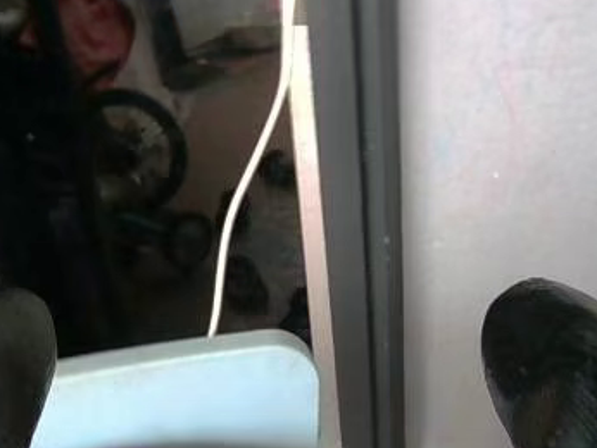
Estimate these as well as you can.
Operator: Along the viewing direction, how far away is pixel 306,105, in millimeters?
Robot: Estimated at 763 mm.
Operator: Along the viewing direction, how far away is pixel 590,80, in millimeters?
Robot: Estimated at 693 mm.
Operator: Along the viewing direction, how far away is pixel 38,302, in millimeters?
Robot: Estimated at 98 mm.
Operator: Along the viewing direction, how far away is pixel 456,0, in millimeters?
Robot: Estimated at 710 mm.
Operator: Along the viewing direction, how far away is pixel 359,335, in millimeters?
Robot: Estimated at 878 mm.
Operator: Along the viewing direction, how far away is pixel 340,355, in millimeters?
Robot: Estimated at 891 mm.
